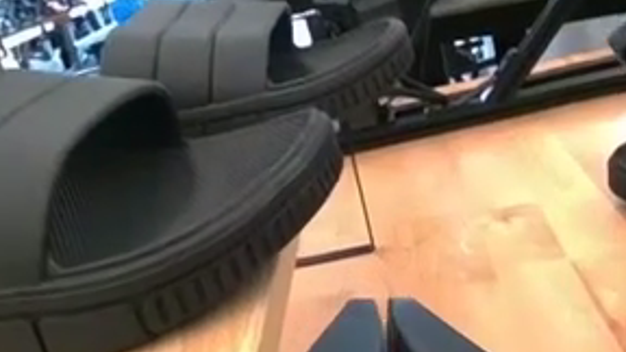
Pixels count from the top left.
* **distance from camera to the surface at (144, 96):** 253 millimeters
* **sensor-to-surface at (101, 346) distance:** 194 millimeters
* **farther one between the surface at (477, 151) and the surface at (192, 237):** The surface at (477, 151)
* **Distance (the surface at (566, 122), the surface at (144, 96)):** 520 millimeters
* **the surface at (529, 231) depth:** 494 millimeters
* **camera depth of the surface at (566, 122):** 676 millimeters
